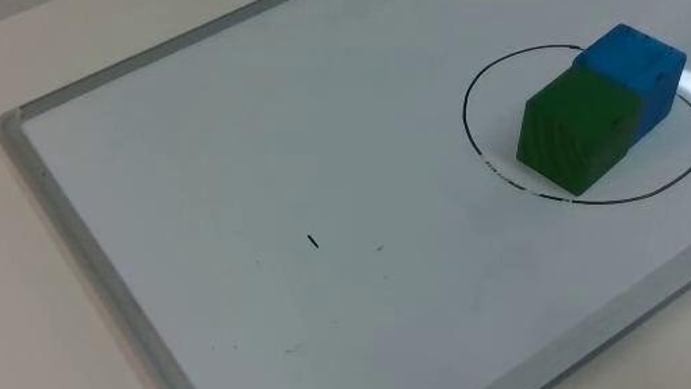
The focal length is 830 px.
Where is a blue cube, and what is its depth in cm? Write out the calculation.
Location: (634, 72)
Opposite edges: (608, 32), (667, 107)
Apparent span = √((667 - 608)² + (107 - 32)²) = 95 px
Actual span ≈ 6.0 cm
Distance = focal length × actual span / apparent span = 830 × 6.0 / 95 = 52.4 cm
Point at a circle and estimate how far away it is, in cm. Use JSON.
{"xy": [470, 118], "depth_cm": 56.5}
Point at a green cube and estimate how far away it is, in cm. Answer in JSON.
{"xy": [576, 132], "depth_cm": 48.2}
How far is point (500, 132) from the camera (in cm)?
55.4
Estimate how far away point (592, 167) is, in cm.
49.4
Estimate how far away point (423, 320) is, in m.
0.46
